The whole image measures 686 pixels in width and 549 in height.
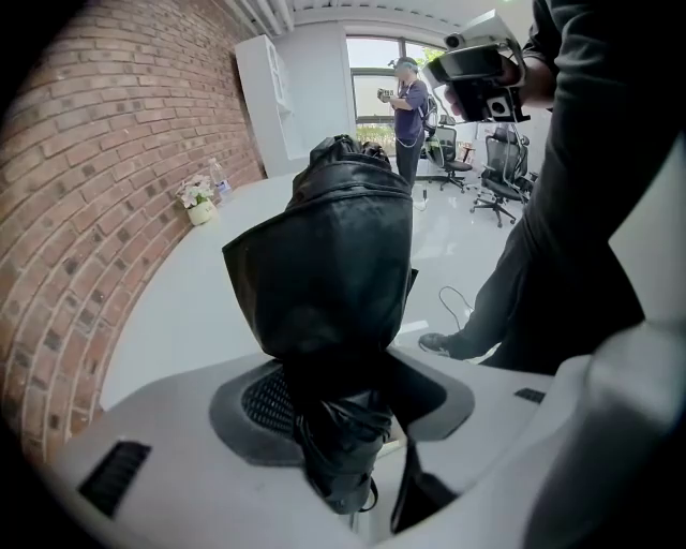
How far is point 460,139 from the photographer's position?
222.4 centimetres

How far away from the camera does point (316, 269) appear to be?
7.2cm

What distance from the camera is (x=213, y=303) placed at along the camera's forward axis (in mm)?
253

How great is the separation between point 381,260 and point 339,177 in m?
0.047

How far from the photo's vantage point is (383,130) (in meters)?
2.425

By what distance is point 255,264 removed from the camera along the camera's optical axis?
0.071m

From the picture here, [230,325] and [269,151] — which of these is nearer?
[230,325]

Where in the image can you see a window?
[370,65]

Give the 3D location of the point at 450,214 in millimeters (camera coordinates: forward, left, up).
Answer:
(1821, -1365, 722)

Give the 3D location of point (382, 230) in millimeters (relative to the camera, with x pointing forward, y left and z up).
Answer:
(77, -18, 20)

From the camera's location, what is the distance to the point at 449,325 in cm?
88.0

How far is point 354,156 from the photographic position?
81 mm

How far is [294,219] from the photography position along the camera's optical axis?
68 millimetres

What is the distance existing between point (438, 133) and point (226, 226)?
11.780 feet

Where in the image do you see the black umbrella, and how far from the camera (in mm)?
[327, 269], 72 mm

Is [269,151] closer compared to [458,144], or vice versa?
[269,151]

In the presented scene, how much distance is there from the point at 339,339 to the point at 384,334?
27 mm

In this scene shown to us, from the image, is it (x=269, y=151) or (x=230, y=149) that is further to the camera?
(x=269, y=151)

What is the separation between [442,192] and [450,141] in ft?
3.763
